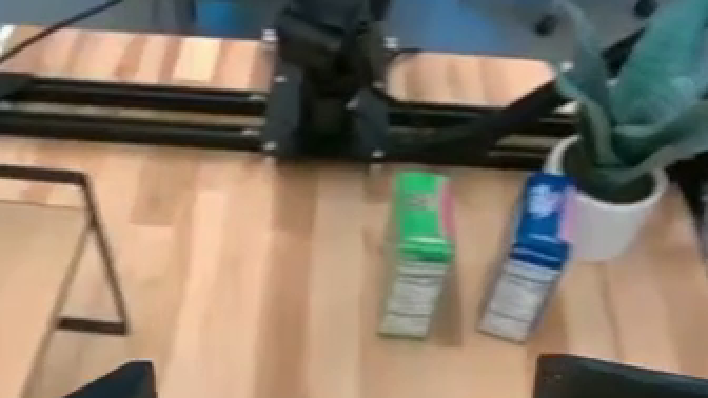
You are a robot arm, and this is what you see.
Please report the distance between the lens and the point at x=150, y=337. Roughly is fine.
It's 55 centimeters away.

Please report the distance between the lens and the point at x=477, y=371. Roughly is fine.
It's 56 centimeters away.

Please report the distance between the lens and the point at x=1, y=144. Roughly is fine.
It's 67 centimeters away.

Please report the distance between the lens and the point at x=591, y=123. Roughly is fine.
It's 57 centimeters away.

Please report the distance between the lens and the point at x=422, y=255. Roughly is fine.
It's 49 centimeters away.

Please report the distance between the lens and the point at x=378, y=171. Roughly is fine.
It's 71 centimeters away.

